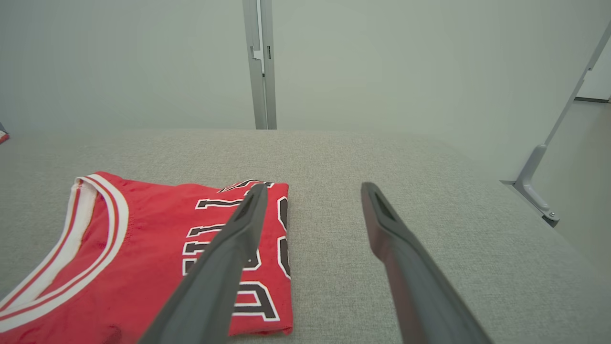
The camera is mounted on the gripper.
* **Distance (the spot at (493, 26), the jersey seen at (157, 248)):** 84.8 cm
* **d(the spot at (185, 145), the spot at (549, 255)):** 52.1 cm
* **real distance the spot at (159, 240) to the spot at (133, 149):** 26.3 cm
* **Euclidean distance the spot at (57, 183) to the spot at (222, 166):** 22.1 cm
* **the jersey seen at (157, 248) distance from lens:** 19.6 cm
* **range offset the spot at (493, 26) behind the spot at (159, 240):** 38.2 cm
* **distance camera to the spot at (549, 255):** 24.3 cm
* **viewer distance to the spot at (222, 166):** 35.3 cm
